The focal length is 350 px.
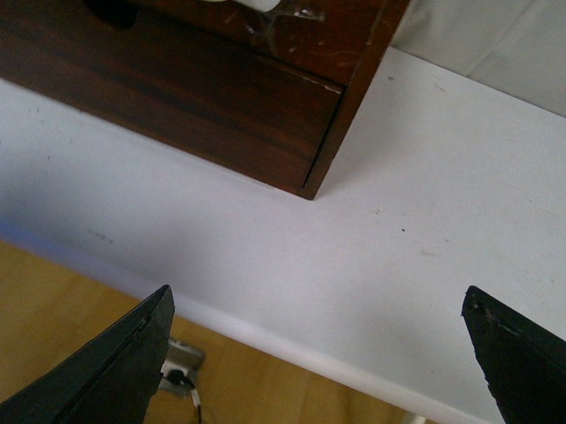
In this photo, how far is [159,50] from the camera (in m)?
0.24

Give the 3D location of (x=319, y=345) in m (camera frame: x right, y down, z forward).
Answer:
(0.025, 0.090, 0.243)

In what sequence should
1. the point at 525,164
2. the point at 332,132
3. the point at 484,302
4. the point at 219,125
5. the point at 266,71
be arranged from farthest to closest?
the point at 525,164 > the point at 219,125 > the point at 332,132 > the point at 266,71 > the point at 484,302

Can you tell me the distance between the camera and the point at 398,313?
274mm

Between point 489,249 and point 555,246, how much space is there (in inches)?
3.39

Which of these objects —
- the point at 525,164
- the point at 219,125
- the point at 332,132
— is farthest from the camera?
the point at 525,164

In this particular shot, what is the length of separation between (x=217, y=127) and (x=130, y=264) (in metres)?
0.12

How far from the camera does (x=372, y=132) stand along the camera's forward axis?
402 millimetres

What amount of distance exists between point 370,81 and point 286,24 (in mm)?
60

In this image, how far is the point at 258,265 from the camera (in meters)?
0.27

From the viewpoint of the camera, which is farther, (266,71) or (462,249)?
(462,249)

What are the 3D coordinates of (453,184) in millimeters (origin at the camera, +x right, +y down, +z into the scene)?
(185, -35, 381)

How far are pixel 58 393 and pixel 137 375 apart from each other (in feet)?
0.07

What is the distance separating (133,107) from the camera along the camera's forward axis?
28.9 centimetres

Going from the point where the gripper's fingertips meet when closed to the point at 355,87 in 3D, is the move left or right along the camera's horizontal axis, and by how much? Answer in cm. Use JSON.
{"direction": "right", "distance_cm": 3.7}

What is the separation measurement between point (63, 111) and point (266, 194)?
0.20 meters

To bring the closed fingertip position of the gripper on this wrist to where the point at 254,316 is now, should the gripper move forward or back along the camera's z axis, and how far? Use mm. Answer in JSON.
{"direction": "forward", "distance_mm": 144}

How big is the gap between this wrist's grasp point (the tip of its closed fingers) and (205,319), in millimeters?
158

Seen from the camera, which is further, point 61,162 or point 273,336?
point 61,162

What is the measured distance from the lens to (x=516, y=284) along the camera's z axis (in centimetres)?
31.8

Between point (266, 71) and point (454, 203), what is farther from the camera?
point (454, 203)

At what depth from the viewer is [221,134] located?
0.921ft

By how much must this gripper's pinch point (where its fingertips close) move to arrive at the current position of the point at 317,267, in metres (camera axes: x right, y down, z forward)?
(0.020, 0.018, 0.181)

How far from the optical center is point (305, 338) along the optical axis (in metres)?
0.24

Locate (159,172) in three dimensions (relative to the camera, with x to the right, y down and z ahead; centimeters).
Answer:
(-10.5, -3.7, 29.7)

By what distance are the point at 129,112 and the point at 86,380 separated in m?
0.28

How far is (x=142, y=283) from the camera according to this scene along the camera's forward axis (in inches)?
9.51
